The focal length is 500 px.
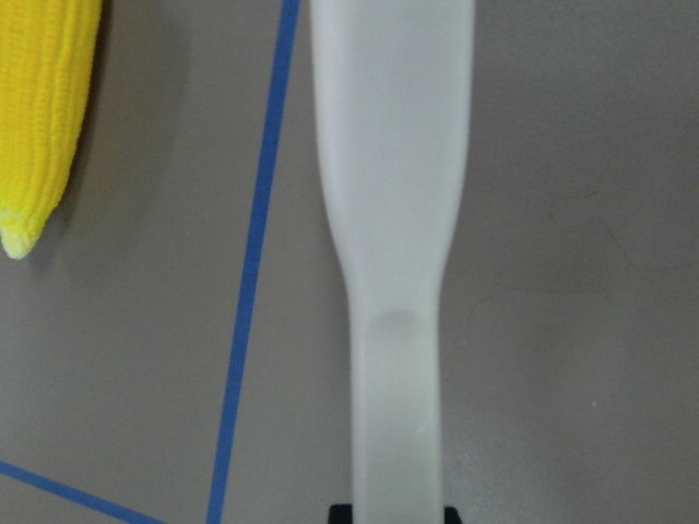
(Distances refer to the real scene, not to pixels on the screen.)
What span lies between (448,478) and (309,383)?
9.5cm

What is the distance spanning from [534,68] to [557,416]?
7.05 inches

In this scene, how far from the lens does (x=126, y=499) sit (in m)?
0.344

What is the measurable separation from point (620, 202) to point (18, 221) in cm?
33.0

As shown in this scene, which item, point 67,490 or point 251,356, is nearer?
point 251,356

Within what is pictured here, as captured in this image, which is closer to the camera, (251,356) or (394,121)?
(394,121)

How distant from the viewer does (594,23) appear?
238mm

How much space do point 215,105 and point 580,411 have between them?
0.260 meters

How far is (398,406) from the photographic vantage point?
139 millimetres

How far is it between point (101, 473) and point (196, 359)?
11.7 centimetres

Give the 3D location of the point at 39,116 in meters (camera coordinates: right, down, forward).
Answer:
(-0.168, -0.078, 0.273)

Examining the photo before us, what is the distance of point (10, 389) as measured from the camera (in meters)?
0.356

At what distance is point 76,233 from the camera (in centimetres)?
32.4

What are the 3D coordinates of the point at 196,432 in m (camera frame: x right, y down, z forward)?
(-0.099, 0.110, 0.322)

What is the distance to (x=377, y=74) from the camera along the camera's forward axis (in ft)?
0.439

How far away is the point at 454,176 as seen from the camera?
0.471 feet

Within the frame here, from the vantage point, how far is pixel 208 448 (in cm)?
32.2

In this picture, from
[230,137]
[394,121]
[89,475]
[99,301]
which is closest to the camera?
[394,121]

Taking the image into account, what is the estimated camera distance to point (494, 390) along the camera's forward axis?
27.3 cm

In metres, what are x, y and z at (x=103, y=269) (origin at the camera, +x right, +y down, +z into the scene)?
(-0.158, 0.006, 0.323)

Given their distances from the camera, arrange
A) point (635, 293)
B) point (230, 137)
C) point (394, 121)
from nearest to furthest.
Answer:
point (394, 121) < point (635, 293) < point (230, 137)

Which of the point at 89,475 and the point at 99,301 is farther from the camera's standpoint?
the point at 89,475

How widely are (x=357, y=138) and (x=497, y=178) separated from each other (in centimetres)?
14.3
